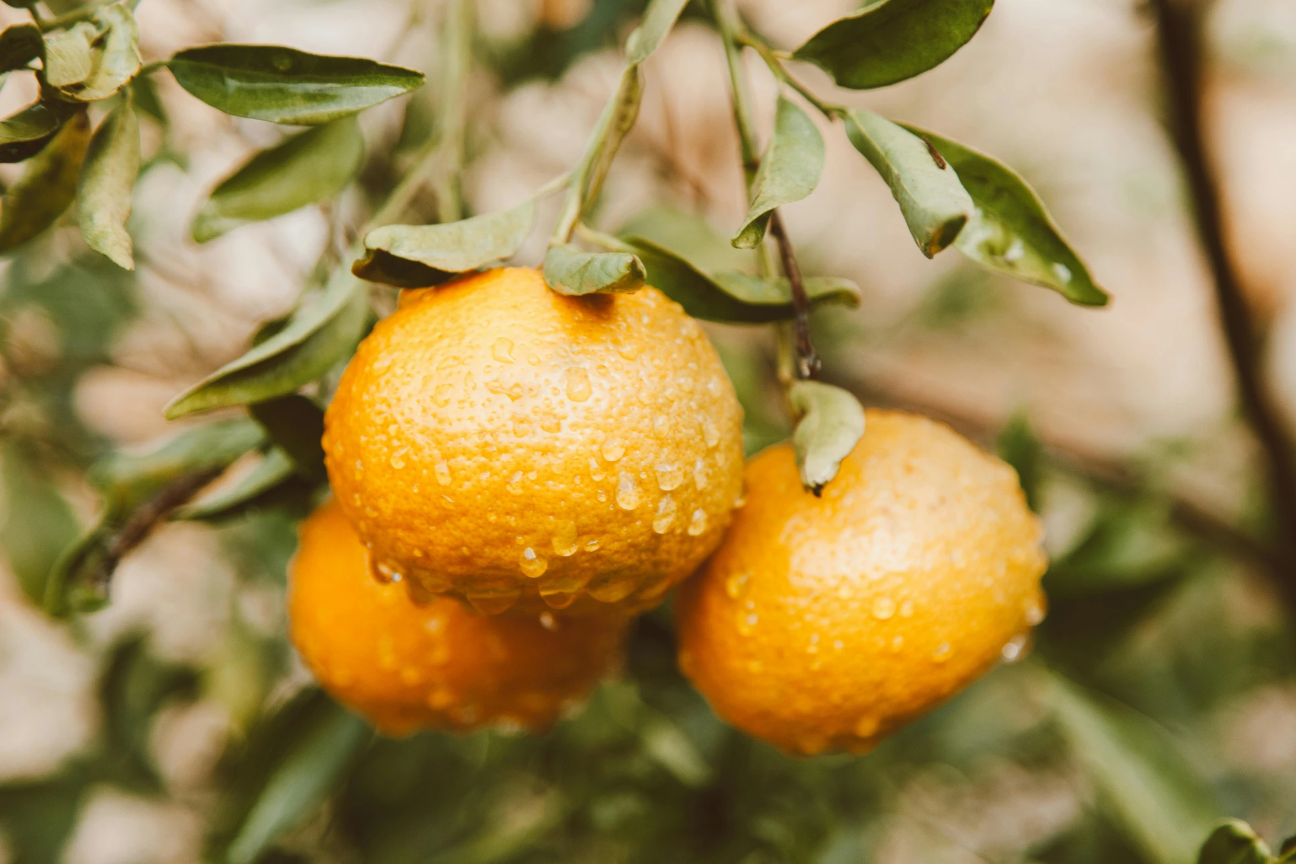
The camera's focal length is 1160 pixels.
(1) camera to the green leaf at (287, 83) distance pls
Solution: 20.4 cm.
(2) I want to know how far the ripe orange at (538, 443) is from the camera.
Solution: 18.4 cm.
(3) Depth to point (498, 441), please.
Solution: 18.4 cm.
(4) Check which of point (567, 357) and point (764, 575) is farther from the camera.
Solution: Point (764, 575).
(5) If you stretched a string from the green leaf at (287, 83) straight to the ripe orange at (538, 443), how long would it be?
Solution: 8.0 cm.
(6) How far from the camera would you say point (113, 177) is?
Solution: 20.0 cm.
